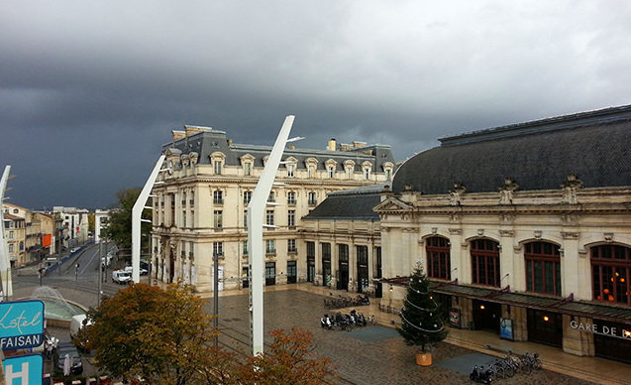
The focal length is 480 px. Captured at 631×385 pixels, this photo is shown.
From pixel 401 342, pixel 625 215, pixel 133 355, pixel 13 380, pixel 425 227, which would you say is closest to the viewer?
pixel 13 380

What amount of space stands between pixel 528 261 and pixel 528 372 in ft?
30.9

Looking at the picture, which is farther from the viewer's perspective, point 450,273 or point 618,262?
point 450,273

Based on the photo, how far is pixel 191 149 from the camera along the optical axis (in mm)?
68642

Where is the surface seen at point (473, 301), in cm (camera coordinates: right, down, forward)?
(1297, 893, 3983)

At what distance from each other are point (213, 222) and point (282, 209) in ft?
34.7

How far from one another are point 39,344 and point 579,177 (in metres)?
32.8

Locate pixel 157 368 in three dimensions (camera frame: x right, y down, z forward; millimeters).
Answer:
(-7310, 8109, 22319)

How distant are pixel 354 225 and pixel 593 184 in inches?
1207

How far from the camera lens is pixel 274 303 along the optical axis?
5338cm

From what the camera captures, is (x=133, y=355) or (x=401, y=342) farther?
(x=401, y=342)

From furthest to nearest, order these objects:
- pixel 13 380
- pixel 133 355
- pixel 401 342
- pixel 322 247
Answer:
pixel 322 247 > pixel 401 342 > pixel 133 355 > pixel 13 380

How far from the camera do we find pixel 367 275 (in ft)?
190

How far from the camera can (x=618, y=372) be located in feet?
93.7

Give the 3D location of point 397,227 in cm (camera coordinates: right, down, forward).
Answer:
(775, 332, 4562)

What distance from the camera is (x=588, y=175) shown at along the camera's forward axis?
107 feet

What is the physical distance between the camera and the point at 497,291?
121ft

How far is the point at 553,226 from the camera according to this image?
111ft

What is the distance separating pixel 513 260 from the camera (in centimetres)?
3624

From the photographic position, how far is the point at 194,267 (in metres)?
64.0

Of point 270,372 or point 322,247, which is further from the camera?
point 322,247

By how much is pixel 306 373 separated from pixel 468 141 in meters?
31.9

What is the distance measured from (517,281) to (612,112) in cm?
1382
